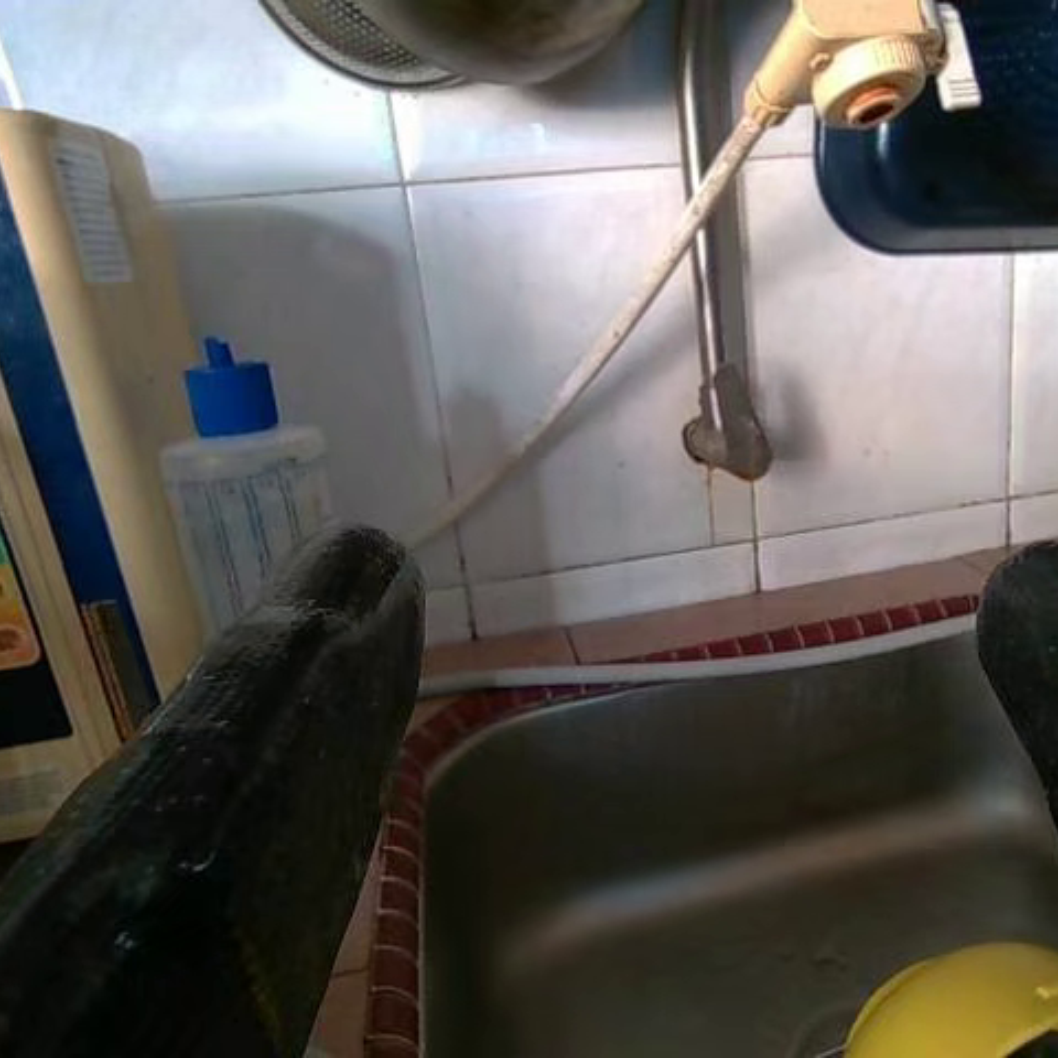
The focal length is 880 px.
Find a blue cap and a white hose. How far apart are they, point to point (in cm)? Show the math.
Blue cap: at (230, 395), depth: about 33.5 cm
White hose: at (748, 131), depth: about 38.7 cm
Gap in the image plane: about 24.0 cm
Depth gap = 38.7 - 33.5 = 5.2 cm
Distance = sqrt(gap in the image plane^2 + depth gap^2) = sqrt(24.0^2 + 5.2^2) = 24.6 cm
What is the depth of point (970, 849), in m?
0.548
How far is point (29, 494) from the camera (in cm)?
31.8
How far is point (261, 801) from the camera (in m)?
0.061
